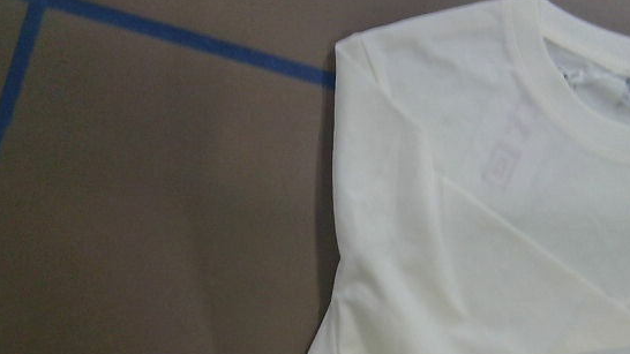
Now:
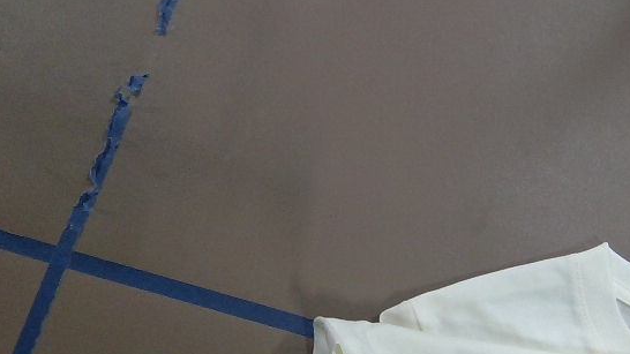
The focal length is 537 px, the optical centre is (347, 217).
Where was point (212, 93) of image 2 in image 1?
out of view
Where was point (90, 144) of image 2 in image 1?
out of view
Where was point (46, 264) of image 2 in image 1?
[26, 3]
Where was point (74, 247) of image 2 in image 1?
out of view
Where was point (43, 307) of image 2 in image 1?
[28, 40]
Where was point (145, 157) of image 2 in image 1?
out of view
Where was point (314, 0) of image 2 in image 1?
out of view
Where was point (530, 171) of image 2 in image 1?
out of view
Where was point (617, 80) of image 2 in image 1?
out of view
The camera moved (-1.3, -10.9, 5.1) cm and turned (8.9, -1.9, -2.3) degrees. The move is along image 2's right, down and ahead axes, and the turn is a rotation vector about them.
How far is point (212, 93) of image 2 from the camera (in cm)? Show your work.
Match in image 1: out of view, so can't triangulate
Estimated depth ~ 32.3 cm
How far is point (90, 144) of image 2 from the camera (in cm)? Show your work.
Match in image 1: out of view, so can't triangulate
Estimated depth ~ 30.7 cm
